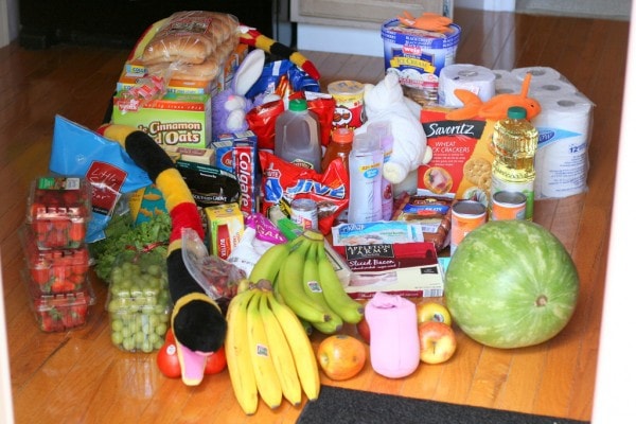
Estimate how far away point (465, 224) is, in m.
2.588
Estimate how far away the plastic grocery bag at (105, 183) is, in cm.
274.6
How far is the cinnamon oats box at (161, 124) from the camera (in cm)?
291.8
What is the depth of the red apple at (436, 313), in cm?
232.0
